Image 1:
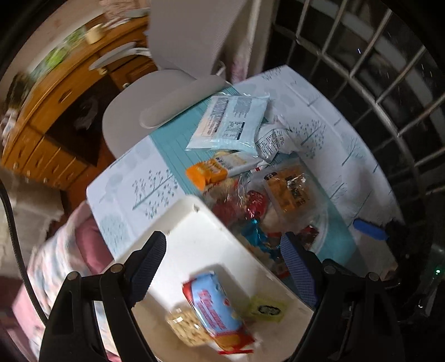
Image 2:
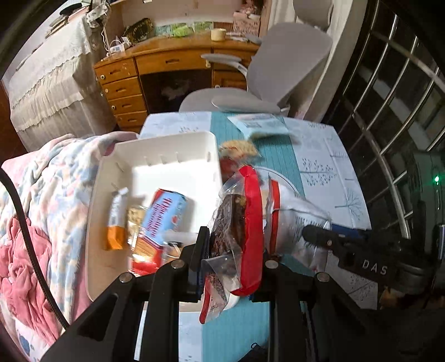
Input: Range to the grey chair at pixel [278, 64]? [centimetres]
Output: 56.6
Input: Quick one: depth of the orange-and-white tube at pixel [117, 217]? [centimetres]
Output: 27.6
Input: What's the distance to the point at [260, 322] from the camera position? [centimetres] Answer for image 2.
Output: 24.8
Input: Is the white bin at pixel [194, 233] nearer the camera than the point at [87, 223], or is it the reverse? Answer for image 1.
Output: white bin at pixel [194, 233]
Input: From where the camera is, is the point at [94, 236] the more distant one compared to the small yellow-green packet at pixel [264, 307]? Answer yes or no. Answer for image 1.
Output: yes
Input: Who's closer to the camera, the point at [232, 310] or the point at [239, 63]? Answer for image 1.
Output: point at [232, 310]
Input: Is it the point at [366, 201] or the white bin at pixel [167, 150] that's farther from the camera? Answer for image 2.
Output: point at [366, 201]
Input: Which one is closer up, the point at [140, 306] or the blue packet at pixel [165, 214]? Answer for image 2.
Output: point at [140, 306]
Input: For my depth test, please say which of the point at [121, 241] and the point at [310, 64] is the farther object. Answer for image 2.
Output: point at [310, 64]
